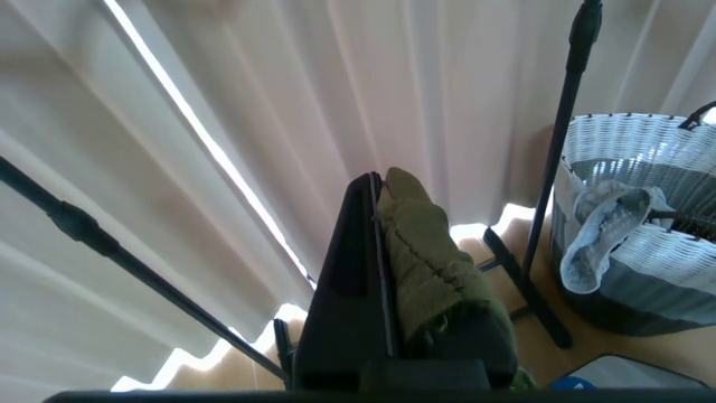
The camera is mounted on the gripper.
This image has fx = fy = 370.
- proximity winner pixel (521, 174) vs pixel (308, 25): pixel (308, 25)
- distance pixel (669, 259) to pixel (185, 208): 0.950 m
- true distance pixel (308, 25) to pixel (526, 340): 0.938 m
- distance from camera to pixel (669, 259): 0.666 m
- true distance pixel (253, 327) to pixel (521, 174): 0.933 m
- pixel (662, 324) depth value: 0.824 m
- pixel (185, 208) observed depth: 0.766 m
